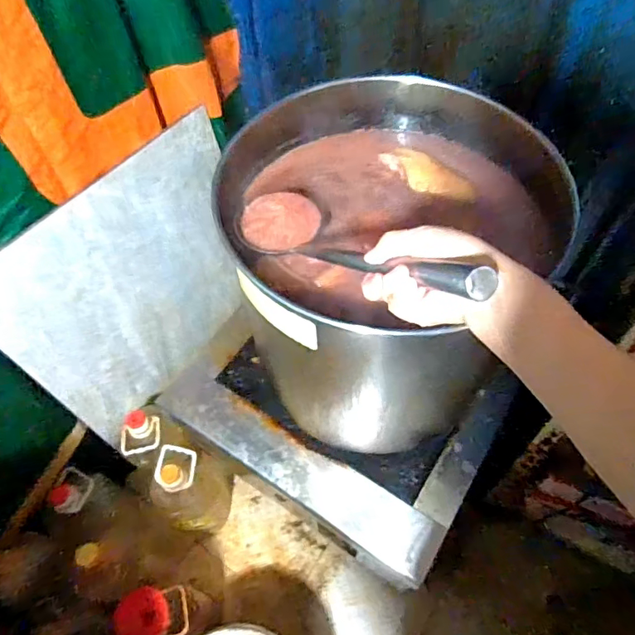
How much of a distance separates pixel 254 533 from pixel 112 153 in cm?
103.0

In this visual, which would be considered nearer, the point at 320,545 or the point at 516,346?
the point at 516,346

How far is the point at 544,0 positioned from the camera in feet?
2.55

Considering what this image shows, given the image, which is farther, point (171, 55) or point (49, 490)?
point (49, 490)

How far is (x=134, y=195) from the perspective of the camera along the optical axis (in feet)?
3.45

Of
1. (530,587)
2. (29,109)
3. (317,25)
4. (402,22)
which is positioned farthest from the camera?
(530,587)

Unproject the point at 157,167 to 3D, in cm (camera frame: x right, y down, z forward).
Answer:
(-33.9, -31.8, 107.0)

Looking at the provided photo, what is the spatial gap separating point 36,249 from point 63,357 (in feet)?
0.91

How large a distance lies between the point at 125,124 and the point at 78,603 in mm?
1021

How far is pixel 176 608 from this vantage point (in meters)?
1.01

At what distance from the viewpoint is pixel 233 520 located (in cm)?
139.8

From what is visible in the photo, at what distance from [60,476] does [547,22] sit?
132.5 cm

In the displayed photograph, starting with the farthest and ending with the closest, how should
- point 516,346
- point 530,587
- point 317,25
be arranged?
1. point 530,587
2. point 317,25
3. point 516,346

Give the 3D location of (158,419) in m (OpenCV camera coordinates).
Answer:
(-0.378, 0.244, 1.199)

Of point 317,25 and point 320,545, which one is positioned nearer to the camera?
point 317,25

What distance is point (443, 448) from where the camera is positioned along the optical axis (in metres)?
1.05

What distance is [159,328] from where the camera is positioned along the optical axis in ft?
4.28

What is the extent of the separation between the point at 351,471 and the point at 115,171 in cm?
76.6

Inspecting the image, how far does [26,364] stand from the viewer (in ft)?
3.39

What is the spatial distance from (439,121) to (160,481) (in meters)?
0.94

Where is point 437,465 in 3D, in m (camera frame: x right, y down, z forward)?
(0.246, 0.304, 1.034)

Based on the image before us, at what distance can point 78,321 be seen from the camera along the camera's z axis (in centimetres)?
109.5

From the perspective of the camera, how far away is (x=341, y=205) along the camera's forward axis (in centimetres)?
85.3
